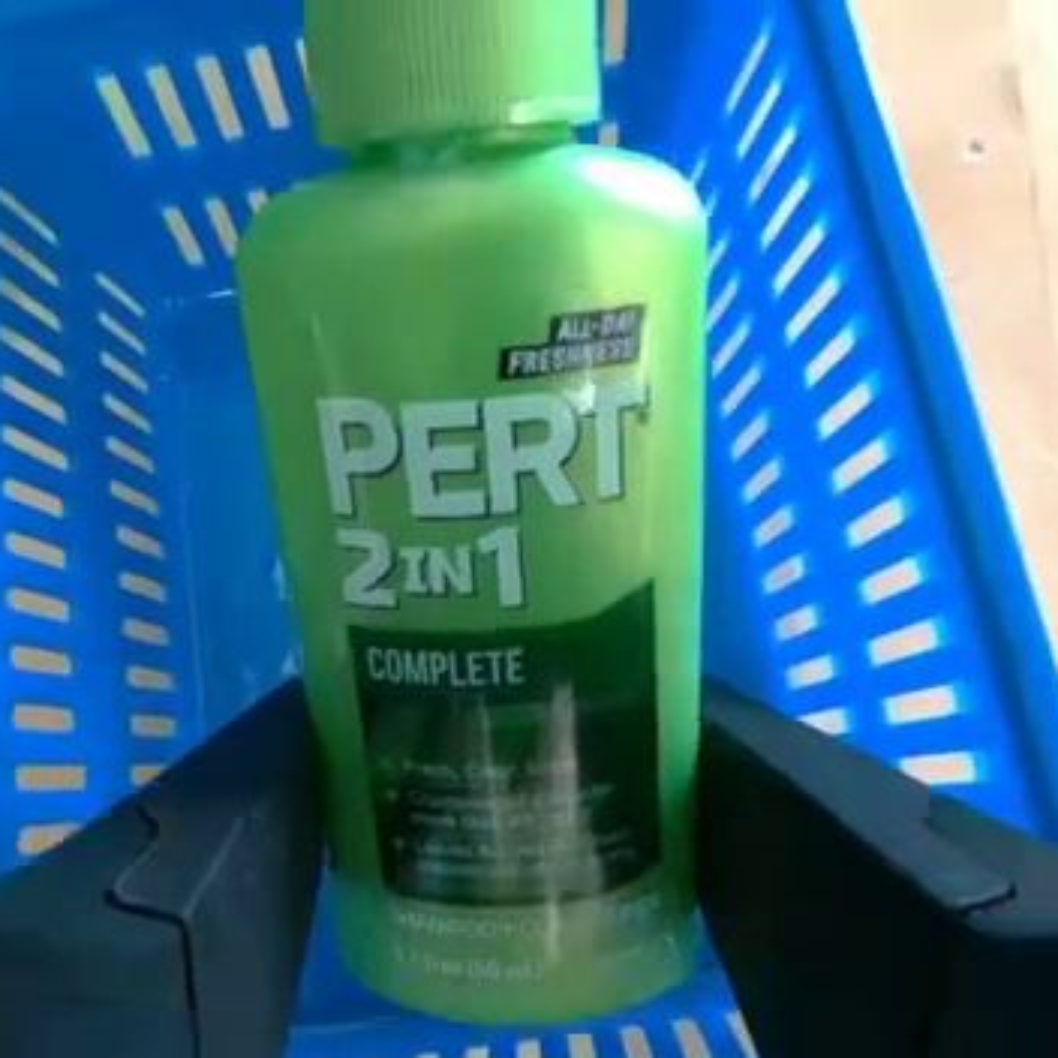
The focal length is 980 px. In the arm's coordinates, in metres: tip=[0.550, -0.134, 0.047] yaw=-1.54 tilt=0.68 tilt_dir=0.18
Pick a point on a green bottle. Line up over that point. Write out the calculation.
Green bottle: at (473, 572)
Where the gripper would land: (513, 707)
Error right in the picture ≈ -0.002 m
Error up in the picture ≈ 0.005 m
Picture right, in the arm's axes = (cos(yaw), sin(yaw)) = (cos(-1.54), sin(-1.54)) = (0.031, -1.000)
Picture up, in the arm's axes = (-sin(yaw), cos(yaw)) = (1.000, 0.031)
Move = error right × picture right + error up × picture up = -0.002 × (0.031, -1.000) + 0.005 × (1.000, 0.031) = (0.005, 0.002) m
Target = tip + move = (0.550, -0.134) + (0.005, 0.002) = (0.555, -0.132) m
Distance to move = √(0.005² + 0.002²) = 0.005 m
Already lined up (within 0.02 m)? 0.005 < 0.02, so yes
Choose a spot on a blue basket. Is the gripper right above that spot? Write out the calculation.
Blue basket: at (10, 452)
Where the gripper would land: (513, 707)
Error right in the picture ≈ -0.062 m
Error up in the picture ≈ 0.032 m
Picture right, in the arm's axes = (cos(yaw), sin(yaw)) = (cos(-1.54), sin(-1.54)) = (0.031, -1.000)
Picture up, in the arm's axes = (-sin(yaw), cos(yaw)) = (1.000, 0.031)
Move = error right × picture right + error up × picture up = -0.062 × (0.031, -1.000) + 0.032 × (1.000, 0.031) = (0.030, 0.063) m
Target = tip + move = (0.550, -0.134) + (0.030, 0.063) = (0.580, -0.071) m
Distance to move = √(0.030² + 0.063²) = 0.070 m
Lined up (within 0.02 m)? 0.070 ≥ 0.02, so no
